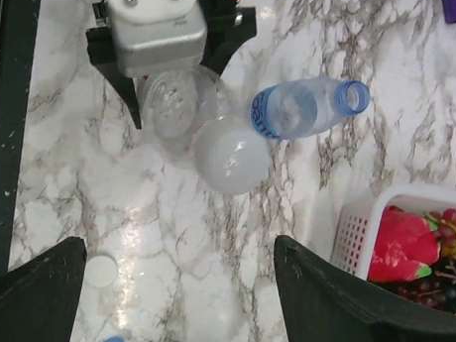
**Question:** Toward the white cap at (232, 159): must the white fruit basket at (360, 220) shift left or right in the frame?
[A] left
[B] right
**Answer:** [A] left

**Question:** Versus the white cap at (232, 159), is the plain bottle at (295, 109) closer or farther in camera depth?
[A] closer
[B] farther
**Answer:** [B] farther

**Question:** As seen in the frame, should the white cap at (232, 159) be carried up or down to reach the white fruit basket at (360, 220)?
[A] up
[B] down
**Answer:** [B] down

